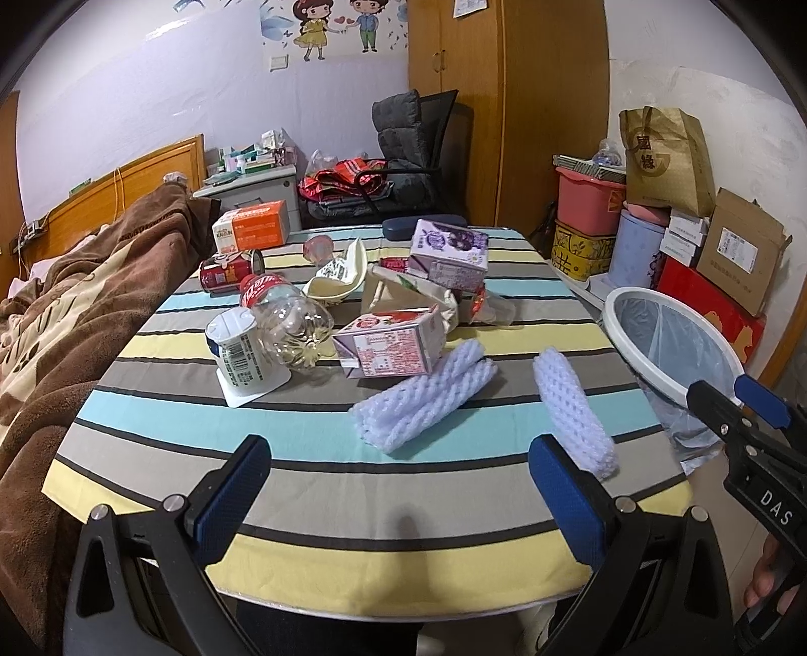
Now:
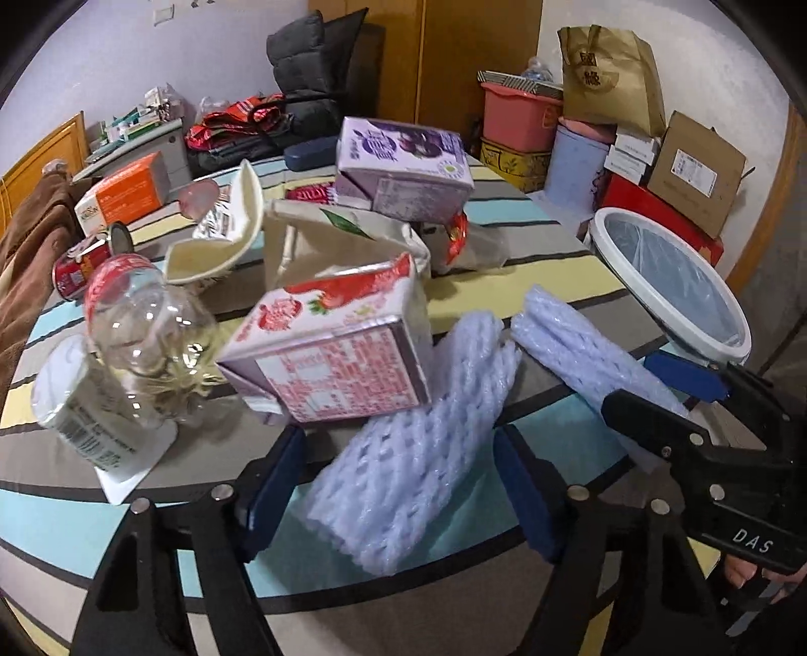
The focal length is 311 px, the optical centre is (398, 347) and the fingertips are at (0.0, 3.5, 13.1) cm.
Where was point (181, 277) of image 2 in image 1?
[315, 296]
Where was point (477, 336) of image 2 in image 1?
[466, 351]
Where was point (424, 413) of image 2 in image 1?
[427, 378]
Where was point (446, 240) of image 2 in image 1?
[472, 303]
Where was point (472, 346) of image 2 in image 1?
[461, 355]
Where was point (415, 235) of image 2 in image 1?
[452, 297]
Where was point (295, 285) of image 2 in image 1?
[378, 313]
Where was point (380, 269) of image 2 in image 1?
[422, 310]
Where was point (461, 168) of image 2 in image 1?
[481, 258]
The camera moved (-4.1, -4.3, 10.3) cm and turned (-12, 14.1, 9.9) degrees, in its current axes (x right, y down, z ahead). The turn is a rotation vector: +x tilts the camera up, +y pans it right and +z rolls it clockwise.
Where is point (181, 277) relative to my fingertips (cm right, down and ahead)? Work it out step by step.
Same point in image 1: (315, 296)
Lens distortion: too large to triangulate
Depth by eye: about 11.2 cm
Right of the camera: about -9.7 cm
Down from the camera: about -3.1 cm
From the fingertips = (right, down, depth) - fingertips = (-9.7, -3.1, 11.2) - (0.0, 3.5, 13.1) = (-9.7, -6.6, -1.9) cm
Between the fingers? no
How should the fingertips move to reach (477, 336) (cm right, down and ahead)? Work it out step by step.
Same point in image 1: (466, 351)
Lens distortion: small
Corrected for the turn = (466, 351) rotated by (12, -14.1, -9.9) degrees = (383, 280)
Disparity in x = 383 - 477 = -94 px
Pixels from centre = 383 - 398 = -15 px
Depth = (focal length * move right - pixels from centre * move ahead) / disparity = (311 * (-4.1) - (-15) * 10.3) / (-94) = (-1275.1 - (-154.5)) / (-94) = -1120.6 / (-94) = 11.9 cm
Right of the camera = (x - centre x) * depth / focal length = (477 - 398) * 11.9 / 311 = 3.0 cm
Down from the camera = (y - centre y) * depth / focal length = (336 - 347) * 11.9 / 311 = -0.4 cm
From the fingertips = (right, down, depth) - fingertips = (3.0, -0.4, 11.9) - (0.0, 3.5, 13.1) = (3.0, -3.9, -1.2) cm
Between the fingers? no
